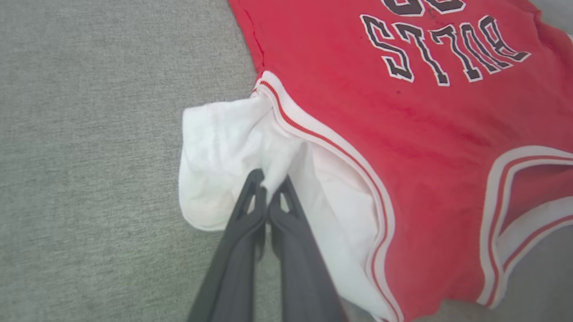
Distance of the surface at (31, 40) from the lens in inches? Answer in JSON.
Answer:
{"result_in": 6.4}
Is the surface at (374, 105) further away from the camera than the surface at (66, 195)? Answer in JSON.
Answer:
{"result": true}
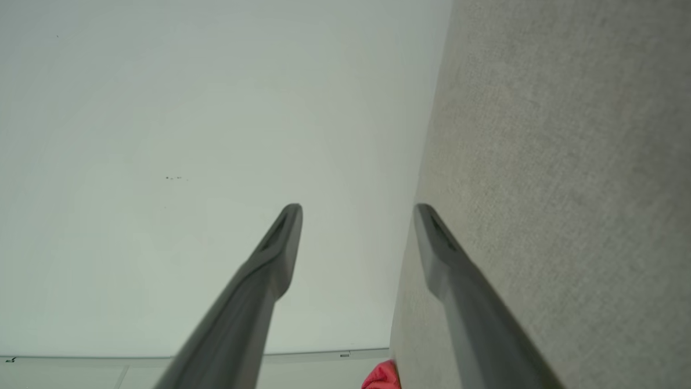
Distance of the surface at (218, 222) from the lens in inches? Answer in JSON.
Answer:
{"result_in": 26.7}
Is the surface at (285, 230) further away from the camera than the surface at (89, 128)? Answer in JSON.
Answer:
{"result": false}
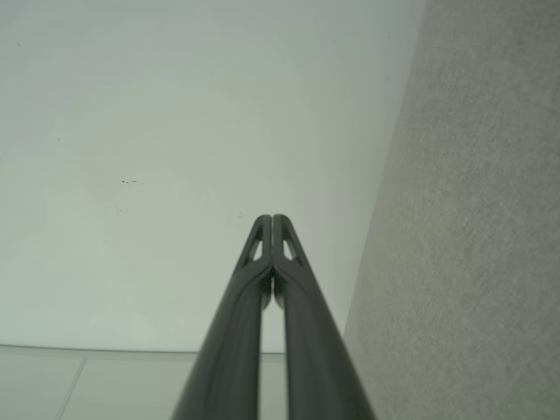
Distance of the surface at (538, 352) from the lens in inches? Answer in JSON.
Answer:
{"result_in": 5.7}
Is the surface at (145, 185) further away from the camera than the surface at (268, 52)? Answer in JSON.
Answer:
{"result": true}
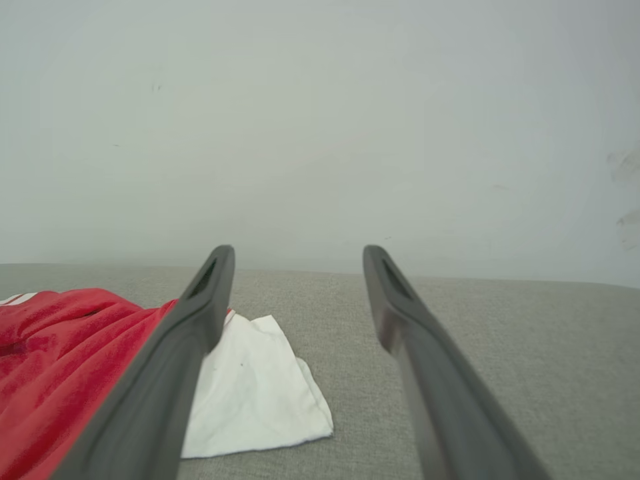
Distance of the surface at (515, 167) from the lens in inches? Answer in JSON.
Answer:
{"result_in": 20.1}
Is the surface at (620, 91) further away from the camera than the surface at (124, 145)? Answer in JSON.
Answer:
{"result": false}
